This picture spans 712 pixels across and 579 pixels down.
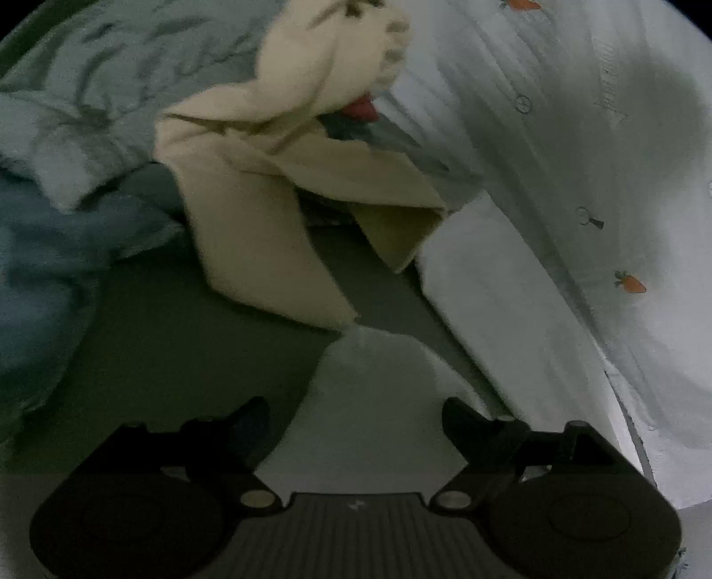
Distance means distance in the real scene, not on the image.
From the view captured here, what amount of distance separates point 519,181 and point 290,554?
48.5 centimetres

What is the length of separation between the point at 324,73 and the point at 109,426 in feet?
0.74

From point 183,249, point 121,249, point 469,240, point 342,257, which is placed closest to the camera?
point 121,249

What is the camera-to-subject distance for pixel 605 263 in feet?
1.21

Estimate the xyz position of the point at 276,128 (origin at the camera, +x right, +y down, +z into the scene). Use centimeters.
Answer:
(-4.6, -11.5, 17.6)

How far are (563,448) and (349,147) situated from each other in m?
0.23

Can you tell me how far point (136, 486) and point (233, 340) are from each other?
130mm

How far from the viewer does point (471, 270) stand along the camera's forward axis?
319mm

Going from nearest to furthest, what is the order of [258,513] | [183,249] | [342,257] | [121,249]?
1. [258,513]
2. [121,249]
3. [183,249]
4. [342,257]

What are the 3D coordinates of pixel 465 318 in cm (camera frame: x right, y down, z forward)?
(10.2, 0.4, 28.2)

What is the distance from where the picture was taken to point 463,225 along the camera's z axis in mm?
351

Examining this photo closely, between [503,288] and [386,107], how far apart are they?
33.2cm

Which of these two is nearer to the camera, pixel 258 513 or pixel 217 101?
pixel 258 513

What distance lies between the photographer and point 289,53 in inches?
5.56

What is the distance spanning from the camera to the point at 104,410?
12.4cm

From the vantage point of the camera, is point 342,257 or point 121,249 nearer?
point 121,249

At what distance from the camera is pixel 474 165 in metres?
0.42

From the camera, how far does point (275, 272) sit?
0.20 m

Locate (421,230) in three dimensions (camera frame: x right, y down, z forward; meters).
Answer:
(0.053, -0.063, 0.237)

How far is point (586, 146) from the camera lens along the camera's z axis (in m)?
0.31

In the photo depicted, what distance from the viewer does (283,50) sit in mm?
139

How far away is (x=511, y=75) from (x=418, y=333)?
1.213 ft

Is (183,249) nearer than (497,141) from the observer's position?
Yes
